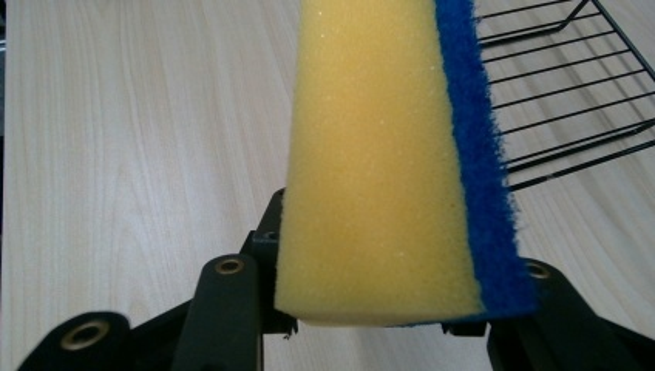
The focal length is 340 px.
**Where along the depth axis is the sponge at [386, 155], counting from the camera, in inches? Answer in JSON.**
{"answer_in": 2.6}

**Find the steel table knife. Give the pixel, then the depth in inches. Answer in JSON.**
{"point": null, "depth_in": null}

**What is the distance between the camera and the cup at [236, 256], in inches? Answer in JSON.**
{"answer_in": null}

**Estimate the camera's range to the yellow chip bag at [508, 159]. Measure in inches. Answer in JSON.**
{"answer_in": null}

